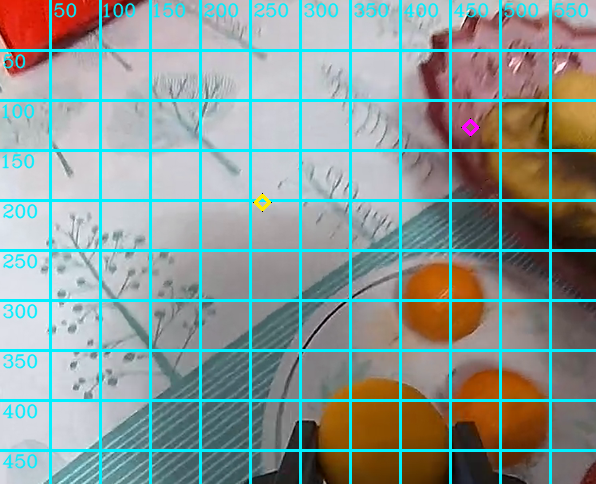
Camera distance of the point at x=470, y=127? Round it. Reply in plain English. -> The point at x=470, y=127 appears at a camera distance of 27 centimeters.
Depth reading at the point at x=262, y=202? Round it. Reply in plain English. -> The estimated depth of the point at x=262, y=202 from the camera is 29 centimeters.
